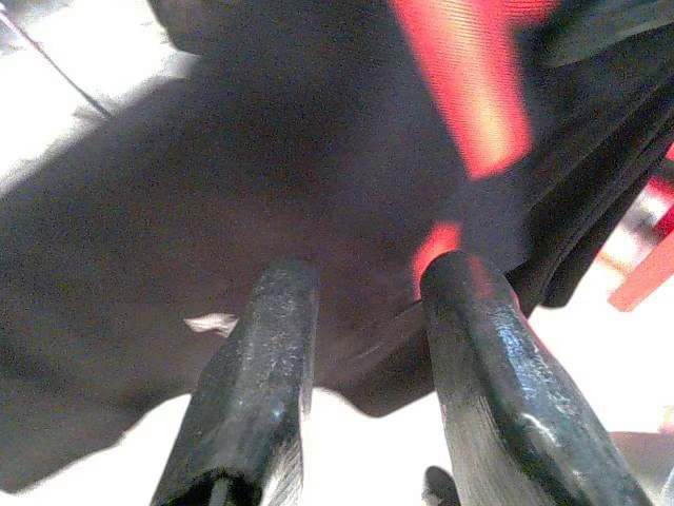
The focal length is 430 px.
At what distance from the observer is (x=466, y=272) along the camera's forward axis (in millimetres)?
80

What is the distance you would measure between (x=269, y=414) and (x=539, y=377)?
3.7 centimetres

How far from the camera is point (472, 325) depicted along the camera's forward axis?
0.228ft

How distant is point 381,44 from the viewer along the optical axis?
89 mm

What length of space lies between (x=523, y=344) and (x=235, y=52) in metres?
0.076

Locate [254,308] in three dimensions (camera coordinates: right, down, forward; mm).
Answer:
(-15, 10, 74)

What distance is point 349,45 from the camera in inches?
3.42

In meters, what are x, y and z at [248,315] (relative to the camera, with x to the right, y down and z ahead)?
(-0.016, 0.011, 0.073)

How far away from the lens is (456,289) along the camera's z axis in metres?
0.079

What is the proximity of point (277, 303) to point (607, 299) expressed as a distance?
1202mm

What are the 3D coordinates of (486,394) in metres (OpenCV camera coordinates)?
(0.021, 0.020, 0.061)

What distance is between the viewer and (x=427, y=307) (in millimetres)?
93

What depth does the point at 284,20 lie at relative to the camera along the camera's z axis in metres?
0.082

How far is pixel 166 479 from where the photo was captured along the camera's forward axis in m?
0.056

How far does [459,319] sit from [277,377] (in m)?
0.033

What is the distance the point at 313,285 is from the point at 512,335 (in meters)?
0.038

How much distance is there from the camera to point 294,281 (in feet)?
0.269

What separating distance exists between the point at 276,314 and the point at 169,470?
0.027 m
